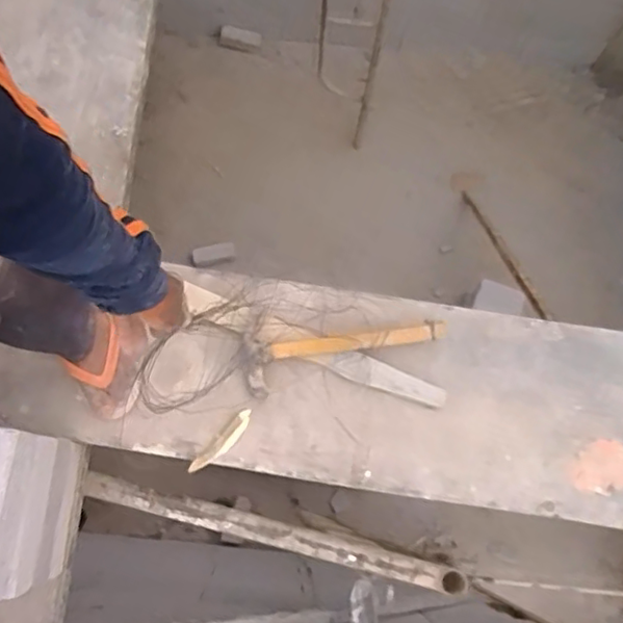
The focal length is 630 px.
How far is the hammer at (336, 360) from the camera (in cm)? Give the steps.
Edge pixels: (243, 338), (440, 334)
Actual span parallel to the image plane ≈ 29.1 cm
Span in pixels = √((440 − 243)² + (338 − 334)²) = 197 px
Distance from the camera = focal length × actual span / span in pixels = 630 × 29.1 / 197 = 93.1 cm
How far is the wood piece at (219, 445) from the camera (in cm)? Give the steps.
Edge pixels: (251, 409), (189, 473)
Actual span parallel to the image plane ≈ 13.3 cm
Span in pixels = √((251 − 189)² + (473 − 409)²) = 89 px
Distance from the camera = focal length × actual span / span in pixels = 630 × 13.3 / 89 = 94.1 cm
